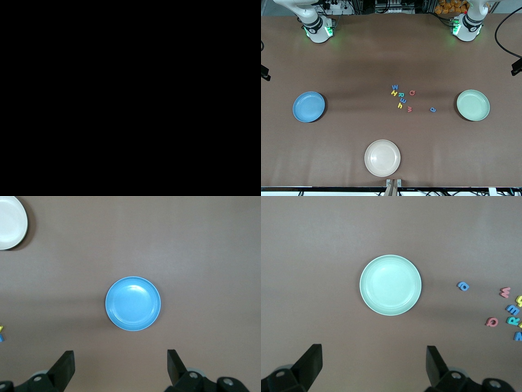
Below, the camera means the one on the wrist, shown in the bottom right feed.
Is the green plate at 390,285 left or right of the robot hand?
Right, that's it.
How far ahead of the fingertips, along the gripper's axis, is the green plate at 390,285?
0.44 m ahead.
